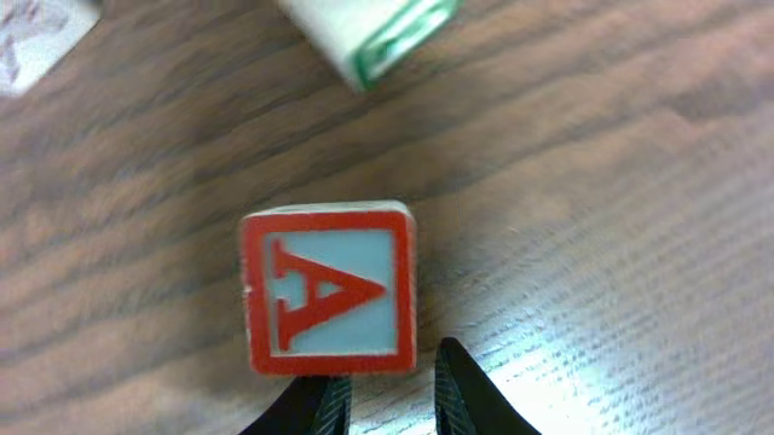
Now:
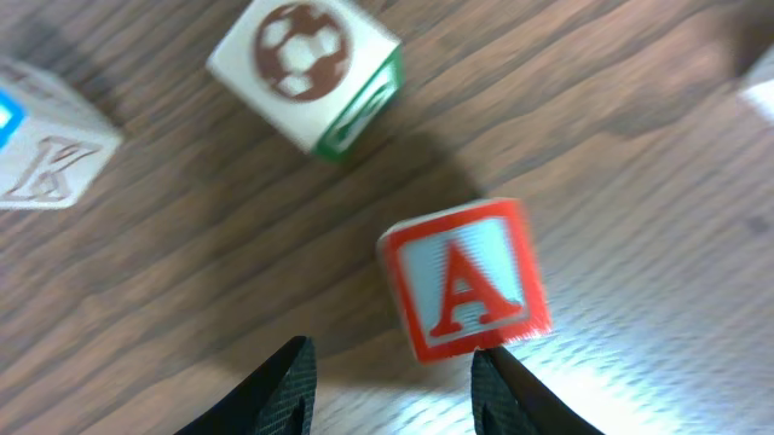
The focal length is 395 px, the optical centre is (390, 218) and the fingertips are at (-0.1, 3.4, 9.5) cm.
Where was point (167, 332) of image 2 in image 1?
[128, 263]
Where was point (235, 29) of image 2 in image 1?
out of view
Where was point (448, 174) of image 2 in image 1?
[488, 128]
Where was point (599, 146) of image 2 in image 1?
[662, 125]
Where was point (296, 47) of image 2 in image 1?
out of view
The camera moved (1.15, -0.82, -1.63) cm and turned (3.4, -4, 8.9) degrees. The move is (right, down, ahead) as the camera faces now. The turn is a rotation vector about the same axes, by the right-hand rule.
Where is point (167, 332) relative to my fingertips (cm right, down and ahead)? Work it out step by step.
Match in image 1: (128, 263)
Lens distortion: small, but there's too little parallax to triangulate reliably
Depth ≈ 11.9 cm
Right of the camera = (x - centre x) · depth / focal length = (167 - 390) · 11.9 / 395 = -6.7 cm
Down from the camera = (y - centre y) · depth / focal length = (332 - 218) · 11.9 / 395 = 3.4 cm
Offset = (right, down, depth) - fingertips = (-6.7, 3.4, 11.9) - (-0.1, 3.4, 9.5) = (-6.6, 0.0, 2.4) cm
Would the fingertips close on that exact spot? no
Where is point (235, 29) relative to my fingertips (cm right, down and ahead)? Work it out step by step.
Match in image 1: out of view, so can't triangulate
Depth ≈ 8.4 cm
Right of the camera = (x - centre x) · depth / focal length = (235 - 390) · 8.4 / 395 = -3.3 cm
Down from the camera = (y - centre y) · depth / focal length = (29 - 218) · 8.4 / 395 = -4.0 cm
Offset = (right, down, depth) - fingertips = (-3.3, -4.0, 8.4) - (-0.1, 3.4, 9.5) = (-3.2, -7.4, -1.1) cm
Would the fingertips close on that exact spot? no
